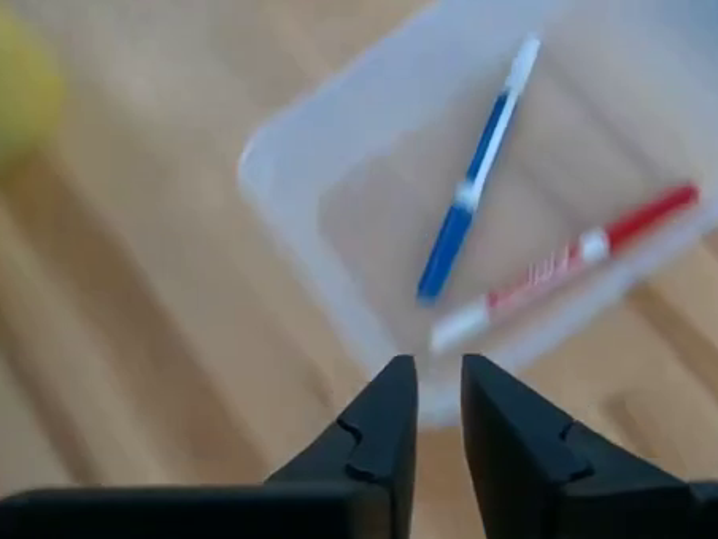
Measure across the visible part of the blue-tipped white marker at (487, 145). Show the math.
Real size ≈ 13.8 cm
Opposite edges: (424, 302), (532, 37)
Size in pixels = √((532 − 424)² + (302 − 37)²) = 286 px
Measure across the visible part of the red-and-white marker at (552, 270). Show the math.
Real size ≈ 13.6 cm
Opposite edges: (430, 343), (694, 187)
Size in pixels = √((694 − 430)² + (343 − 187)²) = 307 px
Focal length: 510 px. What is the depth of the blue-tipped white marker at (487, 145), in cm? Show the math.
Depth = focal length × real size / size in pixels = 510 × 13.8 / 286 = 24.6 cm
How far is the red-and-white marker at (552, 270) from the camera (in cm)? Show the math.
Depth = focal length × real size / size in pixels = 510 × 13.6 / 307 = 22.6 cm
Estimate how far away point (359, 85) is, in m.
0.259
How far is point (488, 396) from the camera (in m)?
0.082
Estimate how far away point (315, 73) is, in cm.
26.3
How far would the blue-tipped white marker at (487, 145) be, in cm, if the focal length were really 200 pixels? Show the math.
Depth = focal length × real size / size in pixels = 200 × 13.8 / 286 = 9.7 cm
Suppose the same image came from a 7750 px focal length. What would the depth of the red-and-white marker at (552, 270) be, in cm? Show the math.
Depth = focal length × real size / size in pixels = 7750 × 13.6 / 307 = 343.3 cm
